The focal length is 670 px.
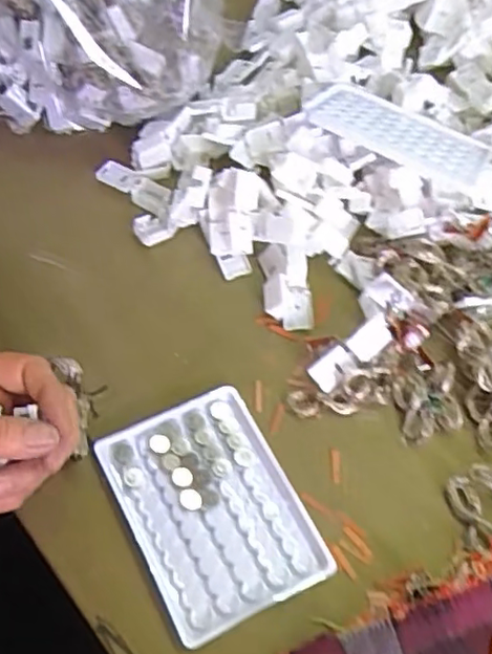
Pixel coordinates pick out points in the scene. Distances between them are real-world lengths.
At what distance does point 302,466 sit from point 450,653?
13.0cm

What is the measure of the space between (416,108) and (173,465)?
334mm

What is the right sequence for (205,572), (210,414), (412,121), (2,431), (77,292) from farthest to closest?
(412,121) → (77,292) → (210,414) → (205,572) → (2,431)

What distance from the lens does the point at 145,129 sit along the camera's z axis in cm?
50.4

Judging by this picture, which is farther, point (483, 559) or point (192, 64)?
point (192, 64)

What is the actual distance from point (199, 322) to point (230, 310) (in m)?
0.02

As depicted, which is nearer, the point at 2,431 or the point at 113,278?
the point at 2,431

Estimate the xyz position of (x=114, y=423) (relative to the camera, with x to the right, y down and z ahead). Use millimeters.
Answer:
(-81, 61, 406)

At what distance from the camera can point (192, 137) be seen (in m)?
0.51

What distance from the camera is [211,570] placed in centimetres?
36.2

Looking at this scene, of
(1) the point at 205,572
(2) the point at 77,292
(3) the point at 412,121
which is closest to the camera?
(1) the point at 205,572

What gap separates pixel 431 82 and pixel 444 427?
29.1 cm

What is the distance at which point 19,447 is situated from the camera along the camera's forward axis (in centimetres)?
32.1

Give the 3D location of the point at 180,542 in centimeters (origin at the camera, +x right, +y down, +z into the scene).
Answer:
(-3.7, 12.3, 36.9)

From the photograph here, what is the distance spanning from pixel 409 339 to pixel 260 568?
0.573 ft

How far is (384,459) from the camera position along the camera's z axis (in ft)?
1.33

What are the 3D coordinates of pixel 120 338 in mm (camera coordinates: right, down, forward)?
(-85, 9, 449)

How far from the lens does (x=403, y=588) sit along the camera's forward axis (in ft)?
1.19

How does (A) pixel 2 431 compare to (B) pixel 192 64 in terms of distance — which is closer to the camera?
(A) pixel 2 431

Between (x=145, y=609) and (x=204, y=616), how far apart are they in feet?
0.11

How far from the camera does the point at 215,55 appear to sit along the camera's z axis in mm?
565

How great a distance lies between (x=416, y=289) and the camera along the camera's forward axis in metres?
0.44

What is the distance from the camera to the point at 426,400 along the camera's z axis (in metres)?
0.42
